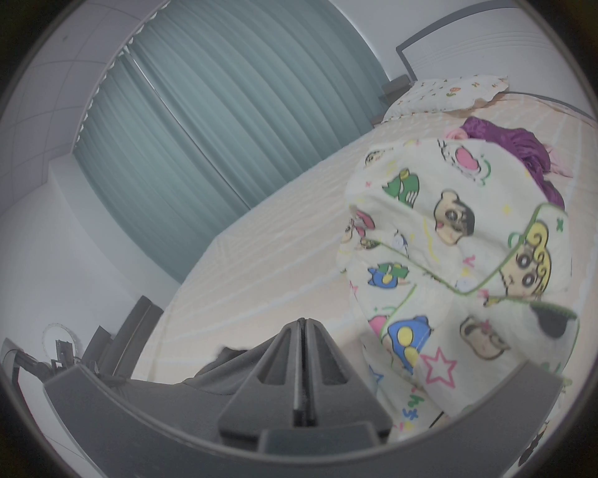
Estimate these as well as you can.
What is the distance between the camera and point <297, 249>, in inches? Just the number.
13.6
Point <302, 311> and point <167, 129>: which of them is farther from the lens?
point <167, 129>
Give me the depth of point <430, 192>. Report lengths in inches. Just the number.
4.5
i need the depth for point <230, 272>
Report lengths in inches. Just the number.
18.7
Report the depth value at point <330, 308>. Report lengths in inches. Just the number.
7.5
